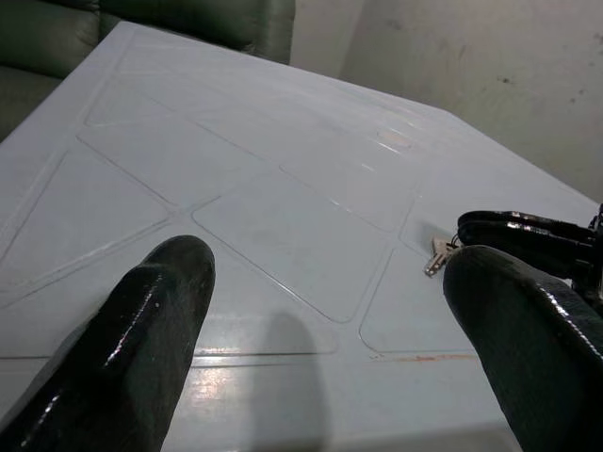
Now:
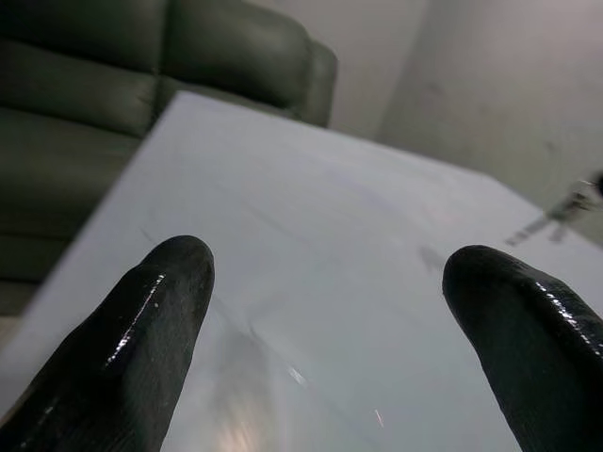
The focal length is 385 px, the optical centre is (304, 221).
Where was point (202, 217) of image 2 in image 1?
[140, 129]
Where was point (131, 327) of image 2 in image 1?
on the gripper
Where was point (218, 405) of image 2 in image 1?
hidden
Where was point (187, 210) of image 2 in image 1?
[125, 123]
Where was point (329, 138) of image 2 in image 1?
[283, 71]
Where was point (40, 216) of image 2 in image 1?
out of view
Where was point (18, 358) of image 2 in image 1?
out of view
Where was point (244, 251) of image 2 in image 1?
[184, 159]
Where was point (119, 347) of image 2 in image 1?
on the gripper
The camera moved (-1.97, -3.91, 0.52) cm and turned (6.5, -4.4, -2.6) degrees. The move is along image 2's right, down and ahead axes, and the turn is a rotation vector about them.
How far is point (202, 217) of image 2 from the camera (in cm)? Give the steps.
Match in image 1: (140, 129)
Lens distortion: small
Without the rotation = (140, 129) rotated by (-6.5, 4.4, 2.6) degrees = (180, 170)
Parallax in y = 170 - 217 = -47 px
Pixels from centre = 170 - 221 = -51 px
Depth = (focal length * move down - pixels from centre * move ahead) / parallax = (385 * (-3.91) - (-51) * 0.52) / (-47) = (-1505.35 - (-26.52)) / (-47) = -1478.83 / (-47) = 31.5 cm
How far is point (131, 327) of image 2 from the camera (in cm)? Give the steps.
Match in image 1: it moves with the camera, so can't triangulate
Depth: about 6.2 cm
